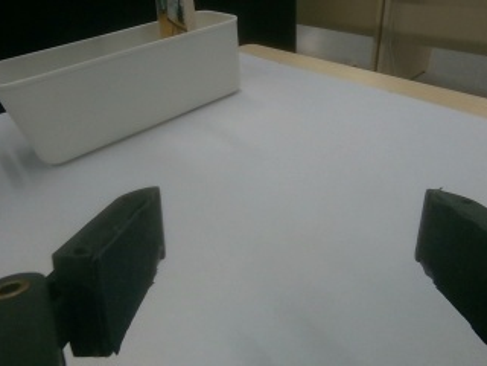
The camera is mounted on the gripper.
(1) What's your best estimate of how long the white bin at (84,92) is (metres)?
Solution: 0.257m.
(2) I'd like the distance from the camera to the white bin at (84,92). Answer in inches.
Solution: 13.1in.
